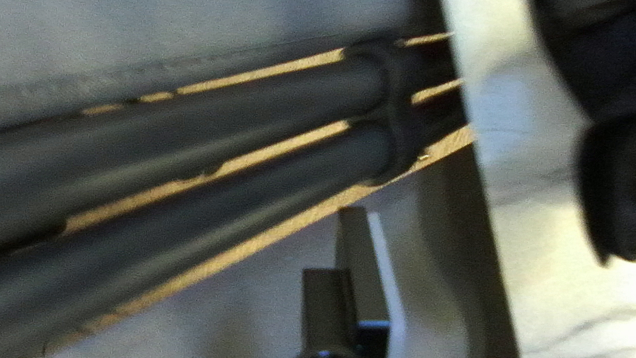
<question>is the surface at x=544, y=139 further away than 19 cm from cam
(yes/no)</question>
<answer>Yes.</answer>
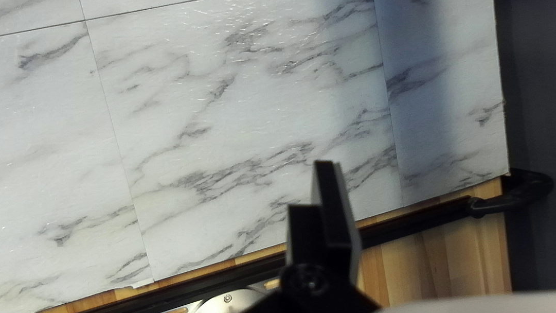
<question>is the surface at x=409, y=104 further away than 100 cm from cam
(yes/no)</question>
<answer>No.</answer>
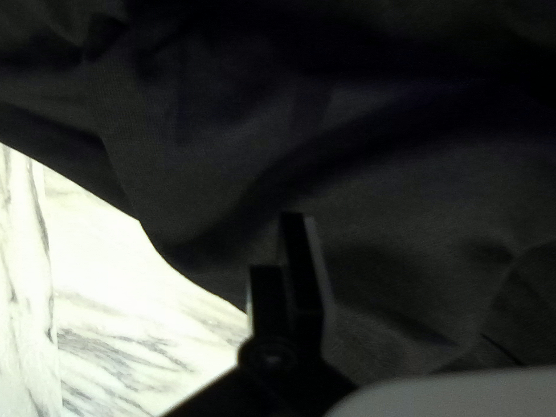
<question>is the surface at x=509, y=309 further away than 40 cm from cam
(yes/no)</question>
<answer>No.</answer>
